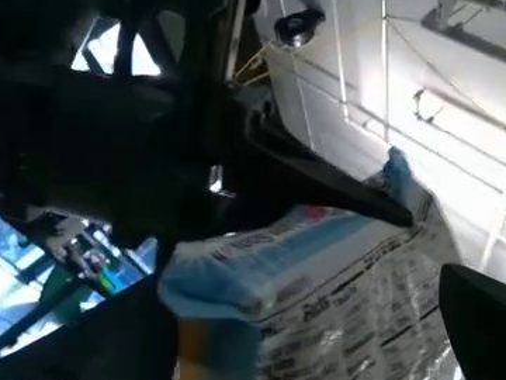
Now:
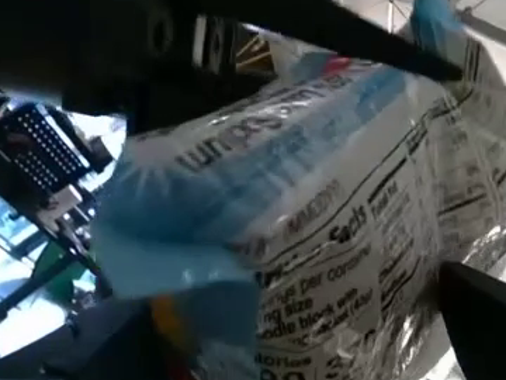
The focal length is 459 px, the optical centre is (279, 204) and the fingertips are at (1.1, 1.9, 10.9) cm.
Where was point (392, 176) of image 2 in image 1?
[352, 281]
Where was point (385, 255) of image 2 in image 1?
[346, 336]
